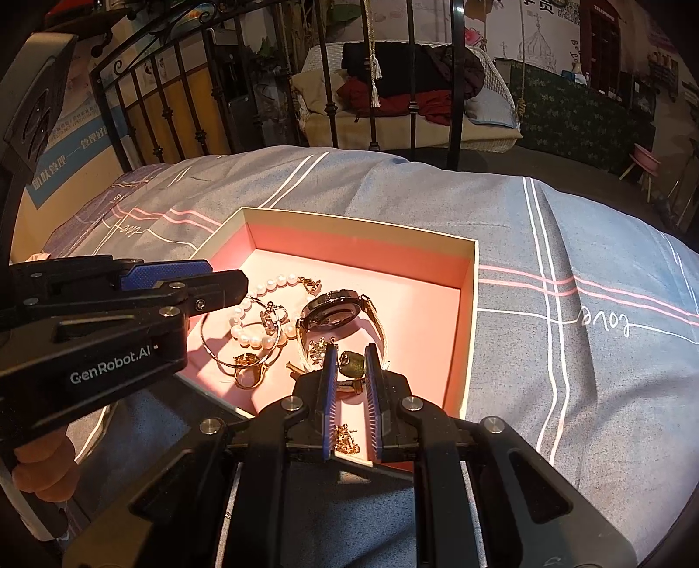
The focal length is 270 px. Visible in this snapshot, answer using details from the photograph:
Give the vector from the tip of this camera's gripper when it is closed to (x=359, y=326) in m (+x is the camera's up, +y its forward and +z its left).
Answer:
(0.006, 0.057, -0.007)

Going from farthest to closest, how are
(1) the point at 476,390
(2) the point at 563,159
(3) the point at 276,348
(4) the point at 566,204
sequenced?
(2) the point at 563,159 > (4) the point at 566,204 > (3) the point at 276,348 > (1) the point at 476,390

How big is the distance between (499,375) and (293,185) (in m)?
0.30

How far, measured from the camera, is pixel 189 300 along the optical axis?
9.7cm

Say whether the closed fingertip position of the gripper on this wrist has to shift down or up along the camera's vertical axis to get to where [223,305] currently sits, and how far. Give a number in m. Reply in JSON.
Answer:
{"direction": "up", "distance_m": 0.026}

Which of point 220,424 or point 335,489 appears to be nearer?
point 220,424

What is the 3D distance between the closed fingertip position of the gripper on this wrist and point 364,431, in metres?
0.05

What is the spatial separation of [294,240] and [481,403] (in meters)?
0.19

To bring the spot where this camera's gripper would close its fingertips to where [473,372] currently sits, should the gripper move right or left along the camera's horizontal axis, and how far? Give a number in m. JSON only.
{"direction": "right", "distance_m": 0.079}

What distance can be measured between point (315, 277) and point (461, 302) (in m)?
0.12

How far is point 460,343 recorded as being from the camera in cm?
15.0

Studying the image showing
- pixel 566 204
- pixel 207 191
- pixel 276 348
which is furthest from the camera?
pixel 207 191

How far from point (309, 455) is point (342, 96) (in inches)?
56.41

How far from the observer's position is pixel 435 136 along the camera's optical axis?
101.0 cm

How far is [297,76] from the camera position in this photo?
1.09 metres

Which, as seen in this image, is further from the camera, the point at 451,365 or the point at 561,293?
the point at 561,293

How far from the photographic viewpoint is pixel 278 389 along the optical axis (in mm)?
159

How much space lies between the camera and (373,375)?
9.4cm

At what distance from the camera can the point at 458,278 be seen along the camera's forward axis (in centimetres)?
19.3

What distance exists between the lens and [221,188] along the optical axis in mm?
303

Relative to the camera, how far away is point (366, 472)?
0.385 ft

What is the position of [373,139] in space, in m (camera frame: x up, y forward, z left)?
(0.405, 0.686, -0.072)

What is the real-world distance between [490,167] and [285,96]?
159.7cm

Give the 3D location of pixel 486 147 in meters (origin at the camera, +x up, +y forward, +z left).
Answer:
(0.638, 1.034, -0.654)

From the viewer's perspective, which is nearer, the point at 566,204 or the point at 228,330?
the point at 228,330

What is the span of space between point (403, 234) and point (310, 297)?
8.4 centimetres

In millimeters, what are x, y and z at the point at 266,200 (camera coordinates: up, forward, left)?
(100, 309, 100)
